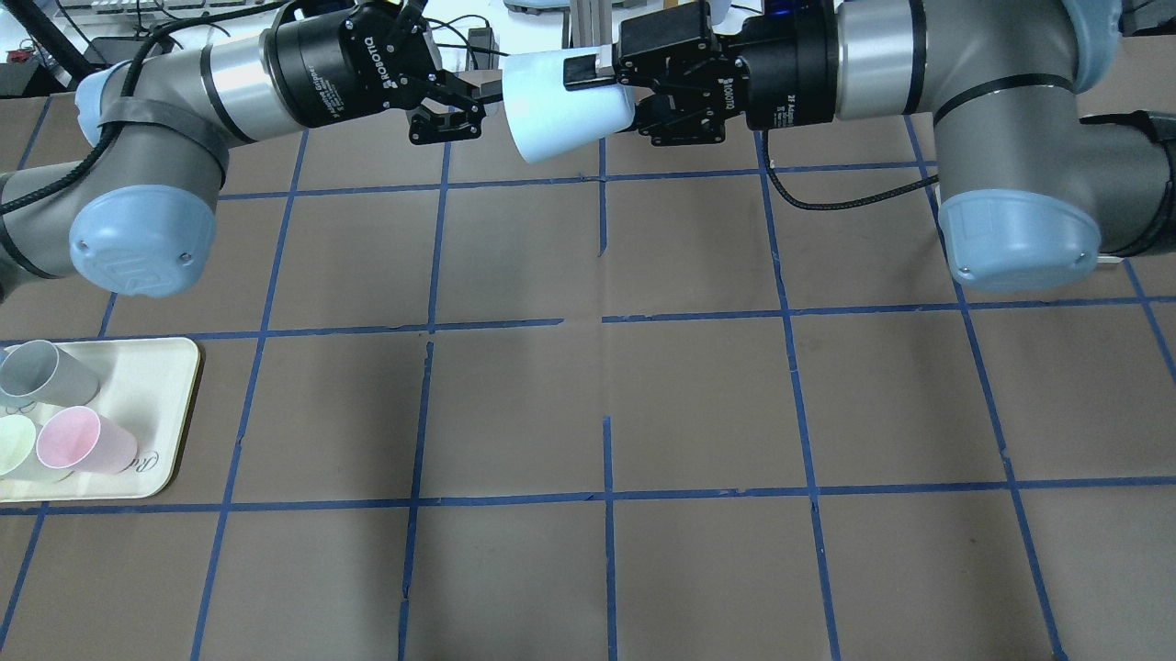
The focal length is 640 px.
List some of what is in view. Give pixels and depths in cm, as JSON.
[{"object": "pale green plastic cup", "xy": [17, 434], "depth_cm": 80.0}, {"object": "pink plastic cup", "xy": [72, 437], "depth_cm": 81.0}, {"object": "cream plastic tray", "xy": [148, 382], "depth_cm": 87.8}, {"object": "grey plastic cup", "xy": [36, 368], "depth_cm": 84.3}]
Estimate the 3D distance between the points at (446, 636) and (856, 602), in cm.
46.6
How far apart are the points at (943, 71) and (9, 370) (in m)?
1.07
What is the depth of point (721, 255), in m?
0.92
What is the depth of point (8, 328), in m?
0.94
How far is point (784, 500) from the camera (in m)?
0.77
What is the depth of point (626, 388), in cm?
84.1
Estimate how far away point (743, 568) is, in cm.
74.4
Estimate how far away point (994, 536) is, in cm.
74.5
